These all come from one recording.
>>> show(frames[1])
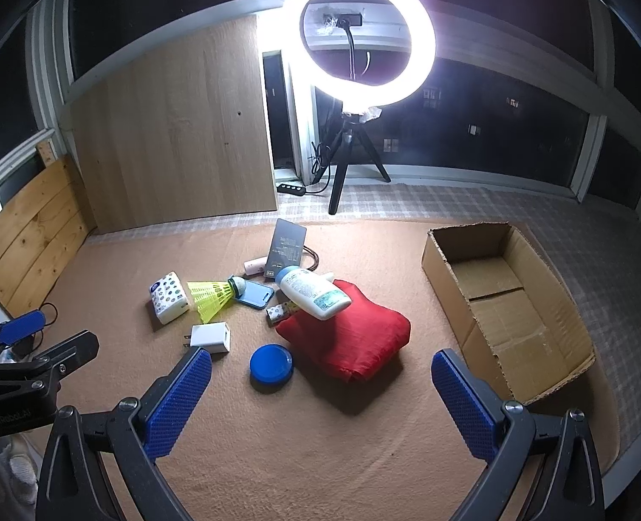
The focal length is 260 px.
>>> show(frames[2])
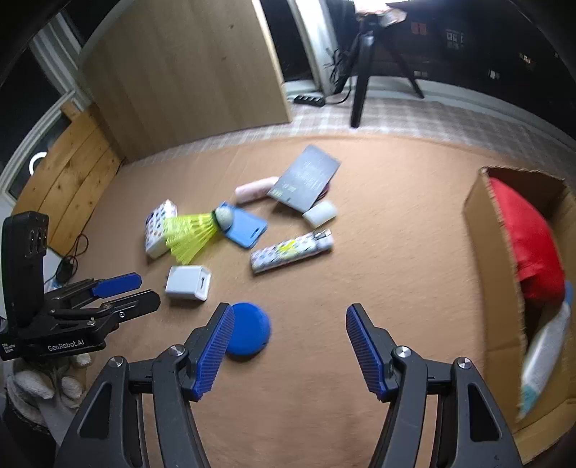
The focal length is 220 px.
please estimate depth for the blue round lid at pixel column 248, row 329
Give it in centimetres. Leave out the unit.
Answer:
19.0
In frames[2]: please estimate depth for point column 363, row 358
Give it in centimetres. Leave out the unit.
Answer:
8.3
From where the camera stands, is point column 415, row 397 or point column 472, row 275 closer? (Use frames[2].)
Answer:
point column 415, row 397
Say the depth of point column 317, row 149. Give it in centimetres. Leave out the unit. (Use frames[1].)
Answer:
53.3
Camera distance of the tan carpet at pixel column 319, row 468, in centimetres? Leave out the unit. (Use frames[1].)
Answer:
19.6
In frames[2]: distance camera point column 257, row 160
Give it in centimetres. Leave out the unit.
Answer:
31.7
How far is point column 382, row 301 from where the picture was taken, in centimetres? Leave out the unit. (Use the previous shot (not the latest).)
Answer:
34.0
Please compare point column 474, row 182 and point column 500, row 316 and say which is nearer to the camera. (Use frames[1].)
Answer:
point column 500, row 316
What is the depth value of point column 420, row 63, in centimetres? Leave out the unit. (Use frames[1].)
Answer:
27.0
